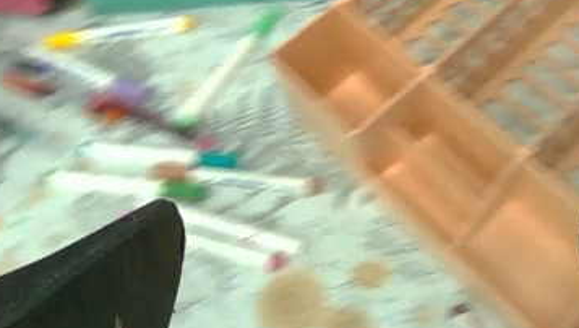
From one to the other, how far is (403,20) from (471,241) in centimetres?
18.8

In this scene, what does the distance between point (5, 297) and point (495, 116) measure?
446 millimetres

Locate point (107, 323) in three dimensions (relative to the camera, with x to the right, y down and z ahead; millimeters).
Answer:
(-28, 25, 115)

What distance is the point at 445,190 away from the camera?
433 millimetres

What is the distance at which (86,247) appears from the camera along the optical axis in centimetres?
11.9

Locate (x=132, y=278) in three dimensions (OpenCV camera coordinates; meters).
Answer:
(-0.026, 0.019, 0.125)

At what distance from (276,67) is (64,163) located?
20.2 centimetres

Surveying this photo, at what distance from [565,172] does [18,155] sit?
1.345ft

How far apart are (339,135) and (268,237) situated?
0.311 feet

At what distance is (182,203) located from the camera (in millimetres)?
520

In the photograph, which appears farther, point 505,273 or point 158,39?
point 158,39

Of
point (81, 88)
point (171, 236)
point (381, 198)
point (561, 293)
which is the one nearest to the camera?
point (171, 236)

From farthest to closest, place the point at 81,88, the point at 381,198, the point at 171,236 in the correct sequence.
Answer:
1. the point at 81,88
2. the point at 381,198
3. the point at 171,236

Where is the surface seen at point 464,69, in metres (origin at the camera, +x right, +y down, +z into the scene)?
(0.129, -0.070, 0.501)

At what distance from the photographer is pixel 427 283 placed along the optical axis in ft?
1.512

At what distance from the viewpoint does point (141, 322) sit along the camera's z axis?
131 millimetres

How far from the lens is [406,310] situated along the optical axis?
0.456 metres

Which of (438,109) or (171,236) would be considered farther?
(438,109)

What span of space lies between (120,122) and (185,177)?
0.081m

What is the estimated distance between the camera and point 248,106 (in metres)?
0.548

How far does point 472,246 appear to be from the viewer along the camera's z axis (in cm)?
43.3

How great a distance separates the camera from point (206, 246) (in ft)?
1.641

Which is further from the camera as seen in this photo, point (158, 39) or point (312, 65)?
point (158, 39)
